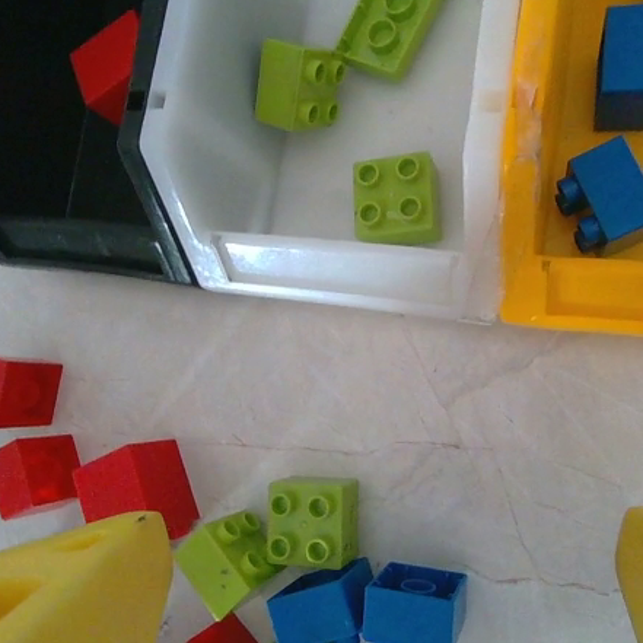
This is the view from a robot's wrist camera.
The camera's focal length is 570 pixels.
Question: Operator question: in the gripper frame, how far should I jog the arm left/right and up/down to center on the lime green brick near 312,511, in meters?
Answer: 0.029 meters to the left / 0.090 meters down

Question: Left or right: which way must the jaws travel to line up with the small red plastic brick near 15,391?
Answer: left

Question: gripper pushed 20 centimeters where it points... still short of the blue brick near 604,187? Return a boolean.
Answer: false

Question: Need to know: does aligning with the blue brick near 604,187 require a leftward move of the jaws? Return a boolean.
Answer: false

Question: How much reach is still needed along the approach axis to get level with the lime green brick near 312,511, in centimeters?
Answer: 9.9 centimeters

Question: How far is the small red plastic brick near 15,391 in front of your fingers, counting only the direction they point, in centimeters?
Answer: 15.7 centimeters

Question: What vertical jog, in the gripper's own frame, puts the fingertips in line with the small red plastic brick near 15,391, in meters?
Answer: 0.074 meters down

